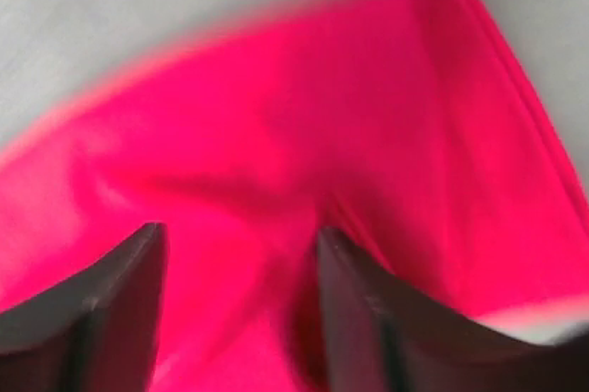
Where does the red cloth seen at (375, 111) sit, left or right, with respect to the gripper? right
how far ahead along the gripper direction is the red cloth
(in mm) 24 millimetres
